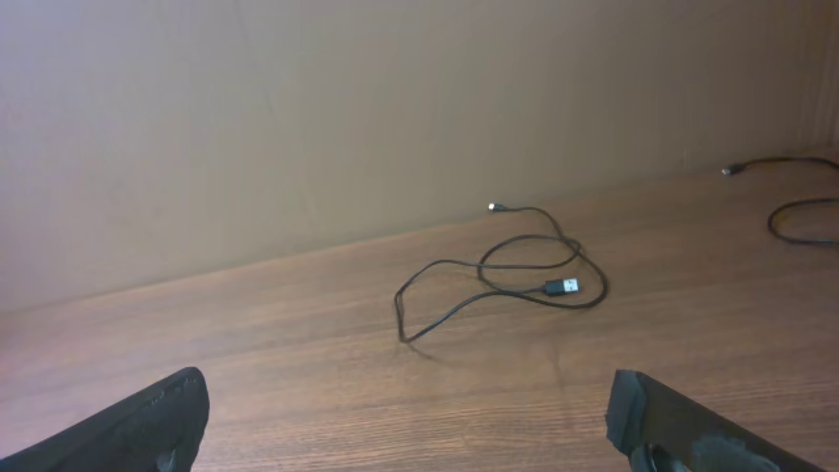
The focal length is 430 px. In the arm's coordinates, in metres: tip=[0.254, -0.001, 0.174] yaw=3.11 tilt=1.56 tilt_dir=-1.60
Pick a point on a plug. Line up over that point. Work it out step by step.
Plug: at (557, 287)
Going straight down, the gripper lands: below the picture
Error right in the picture ≈ 0.099 m
Error up in the picture ≈ 0.287 m
Picture right, in the arm's axes = (cos(yaw), sin(yaw)) = (cos(3.11), sin(3.11)) = (-1.000, 0.032)
Picture up, in the arm's axes = (-sin(yaw), cos(yaw)) = (-0.032, -1.000)
Move = error right × picture right + error up × picture up = 0.099 × (-1.000, 0.032) + 0.287 × (-0.032, -1.000) = (-0.108, -0.284) m
Target = tip + move = (0.254, -0.001) + (-0.108, -0.284) = (0.146, -0.285) m
Distance to move = √((-0.108)² + (-0.284)²) = 0.304 m
Already lined up (within 0.02 m)? 0.304 ≥ 0.02, so no
